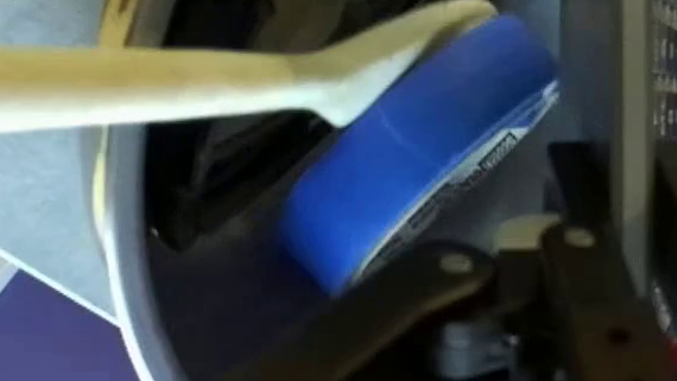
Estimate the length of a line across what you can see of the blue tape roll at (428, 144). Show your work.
True size: about 8.5 cm
Opposite edges: (291, 258), (537, 43)
Apparent size = sqrt((537 - 291)^2 + (258 - 43)^2) = 327 px
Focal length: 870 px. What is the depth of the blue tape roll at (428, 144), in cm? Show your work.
Distance from the camera = focal length * true size / apparent size = 870 * 8.5 / 327 = 22.6 cm
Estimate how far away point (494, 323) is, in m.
0.120
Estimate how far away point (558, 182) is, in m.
0.151
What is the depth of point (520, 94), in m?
0.219
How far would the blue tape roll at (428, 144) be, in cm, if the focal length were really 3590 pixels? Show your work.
Distance from the camera = focal length * true size / apparent size = 3590 * 8.5 / 327 = 93.3 cm
